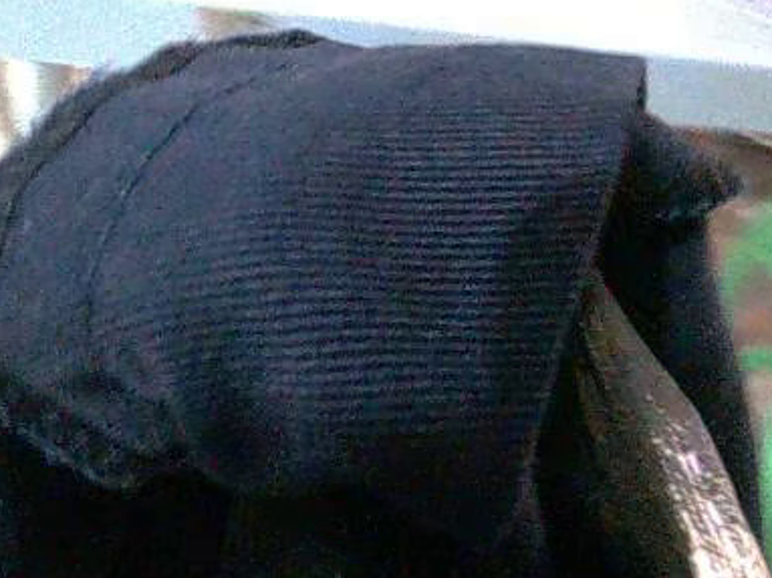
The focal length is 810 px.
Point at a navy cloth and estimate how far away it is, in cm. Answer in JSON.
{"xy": [273, 266], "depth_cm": 5.7}
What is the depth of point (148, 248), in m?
0.063
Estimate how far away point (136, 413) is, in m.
0.062
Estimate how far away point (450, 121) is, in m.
0.062
